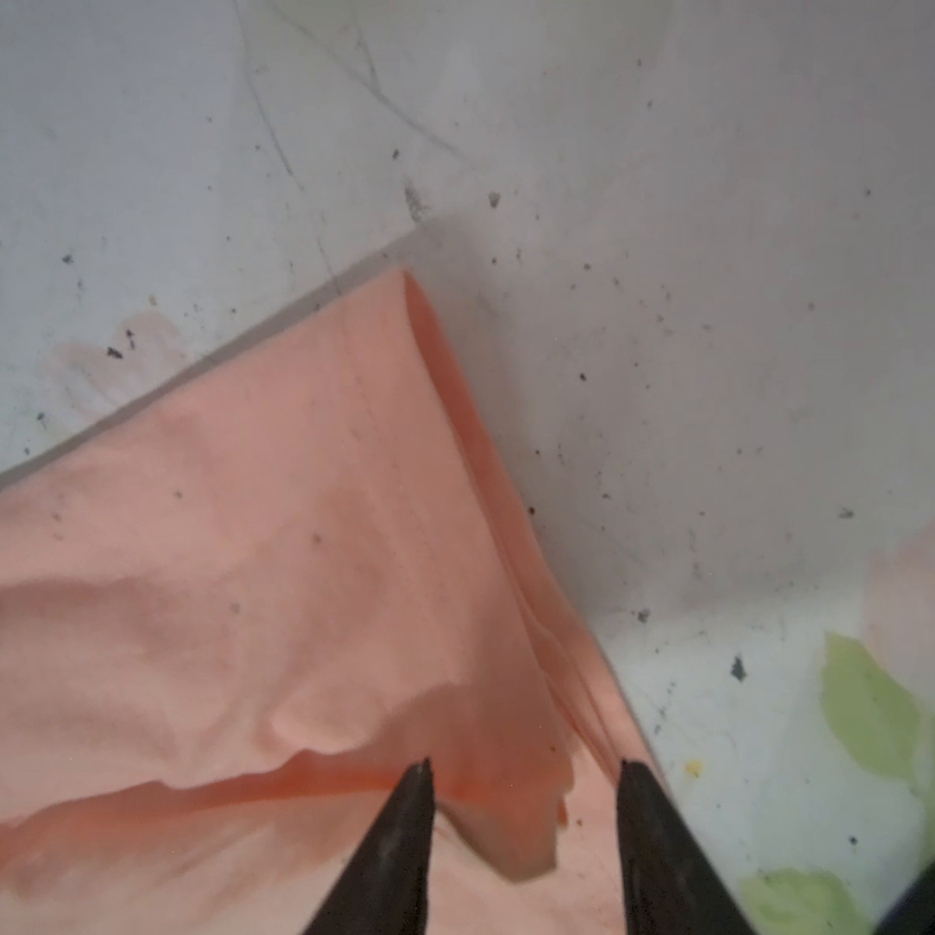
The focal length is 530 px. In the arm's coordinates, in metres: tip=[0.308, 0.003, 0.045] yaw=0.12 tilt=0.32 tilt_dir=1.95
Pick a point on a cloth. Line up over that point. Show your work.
Cloth: pixel (121, 696)
Going straight down, the gripper lands at: (531, 703)
Error right in the image ≈ -0.098 m
Error up in the image ≈ 0.001 m
Image right, in the arm's axes = (cos(yaw), sin(yaw)) = (cos(0.12), sin(0.12)) = (0.993, 0.120)
Image up, in the arm's axes = (-sin(yaw), cos(yaw)) = (-0.120, 0.993)
Move = error right × image right + error up × image up = -0.098 × (0.993, 0.120) + 0.001 × (-0.120, 0.993) = (-0.097, -0.011) m
New position = tip + move = (0.308, 0.003) + (-0.097, -0.011) = (0.211, -0.008) m
Distance to move = √((-0.097)² + (-0.011)²) = 0.098 m
Lined up to begin with (within 0.02 m)? 0.098 ≥ 0.02, so no
